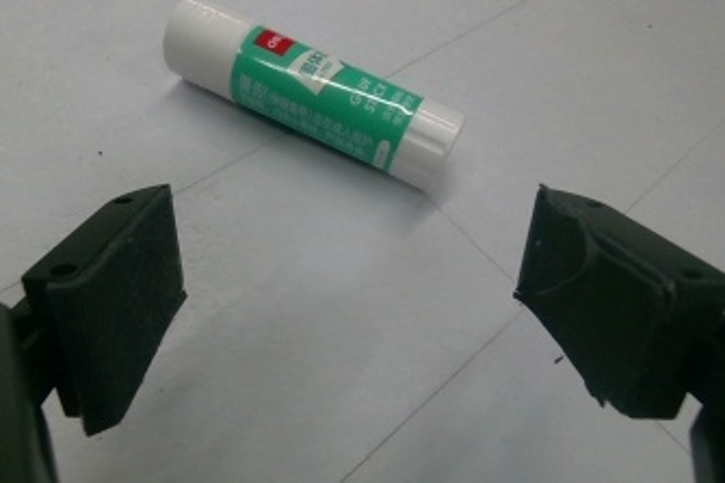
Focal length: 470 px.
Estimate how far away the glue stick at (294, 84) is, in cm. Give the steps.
True size ≈ 9.4 cm
Edges: (168, 26), (447, 155)
Size in pixels = √((447 - 168)² + (155 - 26)²) = 307 px
Depth = focal length × true size / size in pixels = 470 × 9.4 / 307 = 14.4 cm
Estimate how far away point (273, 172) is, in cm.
15.1
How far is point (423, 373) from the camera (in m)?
0.126
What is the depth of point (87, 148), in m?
0.148
